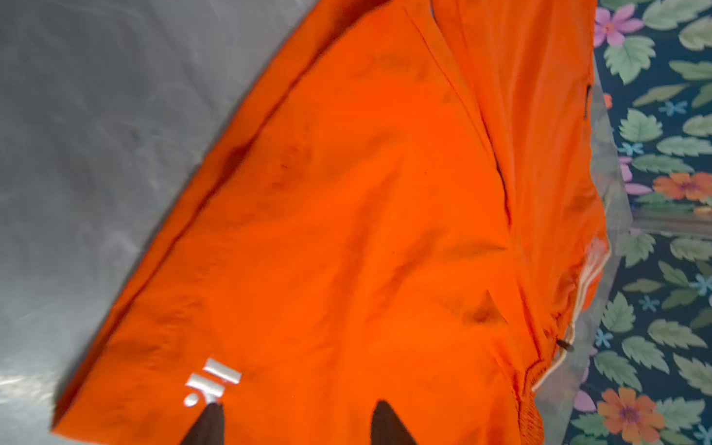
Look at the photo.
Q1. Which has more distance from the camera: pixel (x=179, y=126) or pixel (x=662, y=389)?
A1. pixel (x=662, y=389)

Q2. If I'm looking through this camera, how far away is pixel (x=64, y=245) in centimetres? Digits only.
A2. 11.3

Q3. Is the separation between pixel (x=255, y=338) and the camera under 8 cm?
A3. no

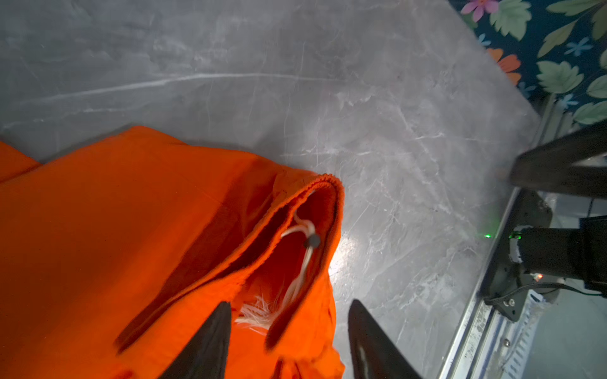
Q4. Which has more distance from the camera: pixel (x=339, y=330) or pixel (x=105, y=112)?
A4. pixel (x=339, y=330)

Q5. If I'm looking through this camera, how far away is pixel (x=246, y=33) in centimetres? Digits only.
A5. 25.4

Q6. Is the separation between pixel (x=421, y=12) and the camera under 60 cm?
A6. yes

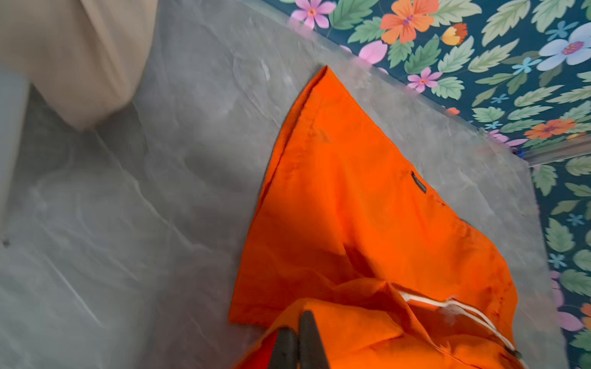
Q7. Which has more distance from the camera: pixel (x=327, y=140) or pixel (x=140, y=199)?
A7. pixel (x=327, y=140)

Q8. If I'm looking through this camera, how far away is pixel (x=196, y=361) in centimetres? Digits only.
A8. 21.5

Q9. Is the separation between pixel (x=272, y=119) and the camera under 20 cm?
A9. no

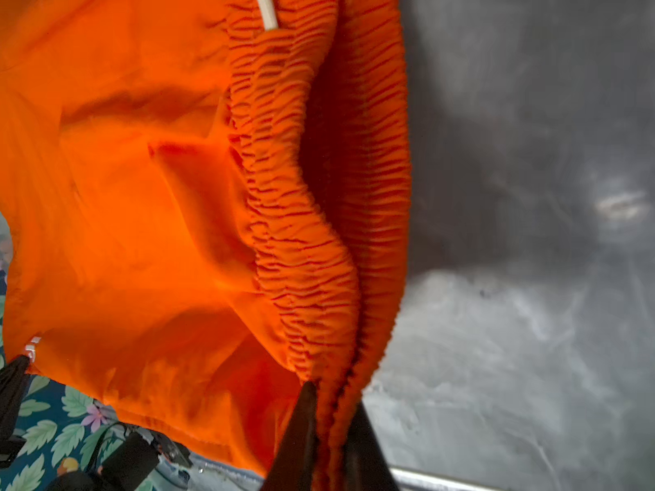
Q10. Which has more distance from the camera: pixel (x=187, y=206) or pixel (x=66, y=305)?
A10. pixel (x=66, y=305)

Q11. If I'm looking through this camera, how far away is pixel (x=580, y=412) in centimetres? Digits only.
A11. 11.1

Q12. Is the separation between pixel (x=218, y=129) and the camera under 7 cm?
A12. no

